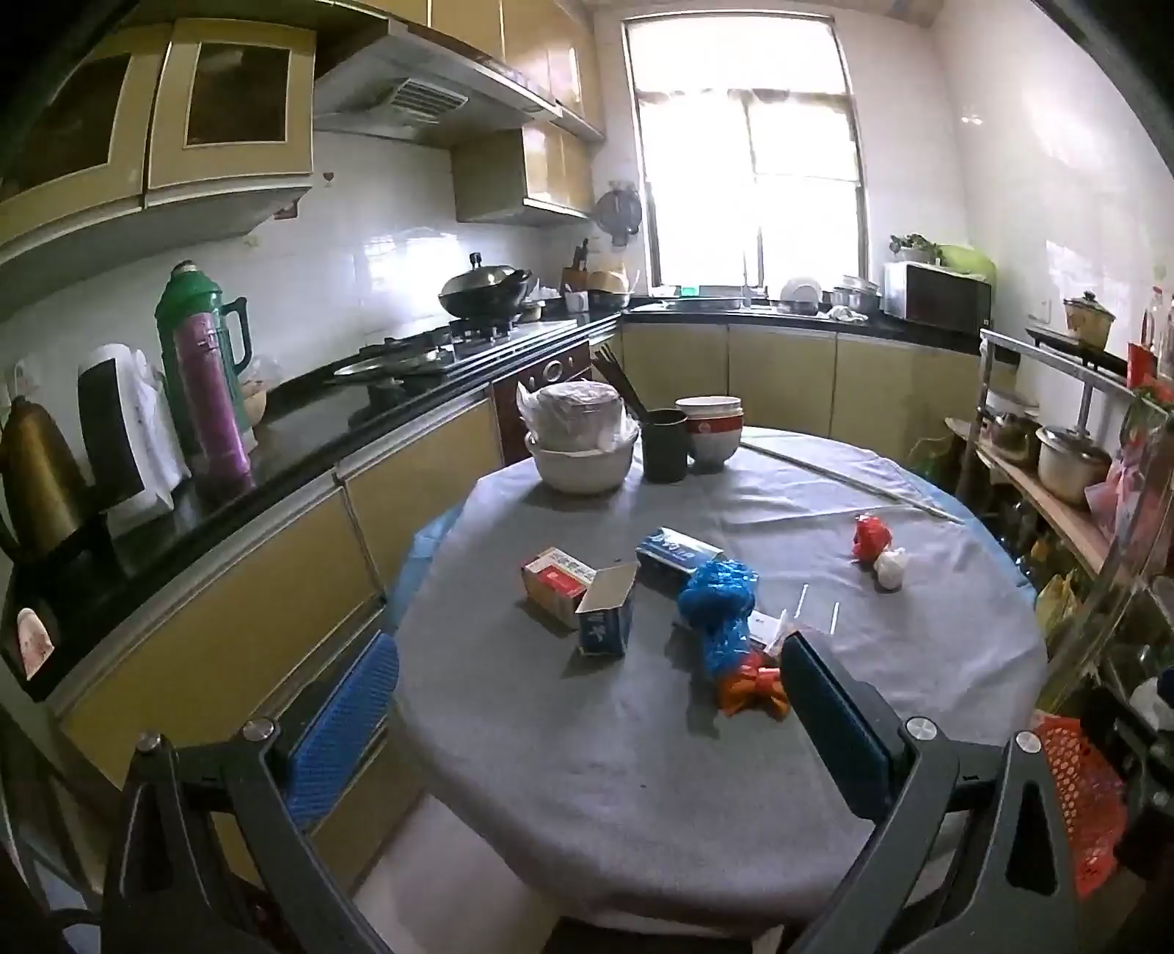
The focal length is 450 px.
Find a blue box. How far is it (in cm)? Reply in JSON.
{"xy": [605, 610], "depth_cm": 37.7}
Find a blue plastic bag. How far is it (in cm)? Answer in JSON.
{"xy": [715, 601], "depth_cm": 36.6}
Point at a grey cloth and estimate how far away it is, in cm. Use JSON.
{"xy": [609, 780], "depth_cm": 29.5}
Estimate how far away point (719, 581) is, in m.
0.38
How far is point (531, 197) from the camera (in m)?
1.40
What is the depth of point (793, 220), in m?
1.73
